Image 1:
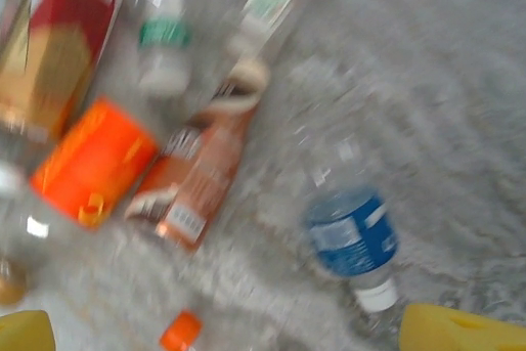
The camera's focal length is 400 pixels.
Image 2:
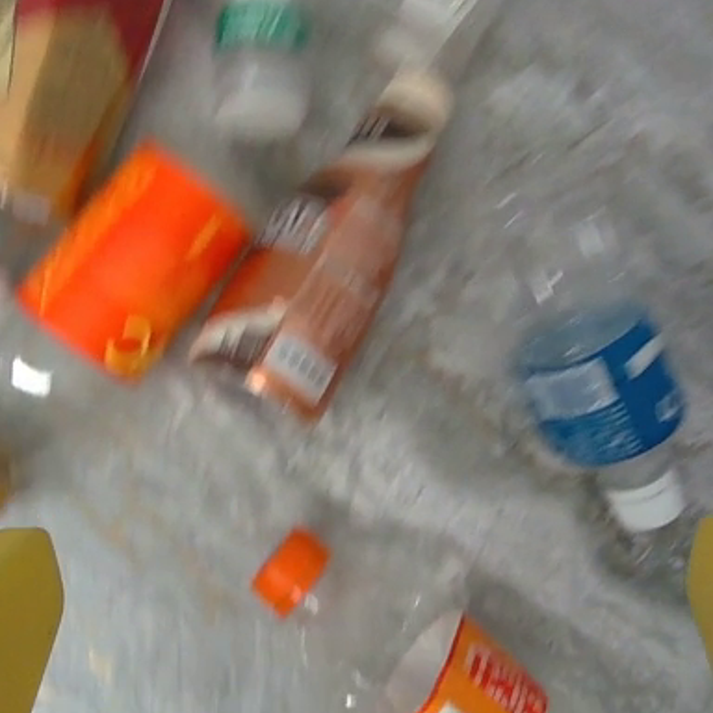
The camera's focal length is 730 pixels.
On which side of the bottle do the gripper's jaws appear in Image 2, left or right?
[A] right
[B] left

[B] left

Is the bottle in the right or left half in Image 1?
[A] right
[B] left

[A] right

